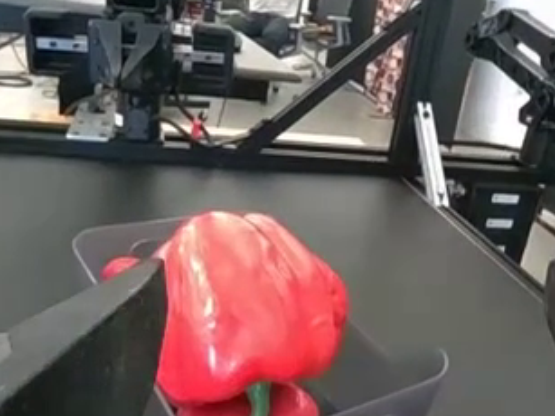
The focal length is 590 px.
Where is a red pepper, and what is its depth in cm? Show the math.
Position in the image: (255, 321)
Endpoints: (166, 397), (299, 244)
Size in the image = √((299 − 166)² + (397 − 244)²) = 203 px
Physical size ≈ 8.3 cm
Distance = focal length × physical size ÷ size in the image = 590 × 8.3 ÷ 203 = 24.1 cm
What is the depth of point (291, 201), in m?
0.68
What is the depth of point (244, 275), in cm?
23.6
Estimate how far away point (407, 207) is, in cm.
72.6
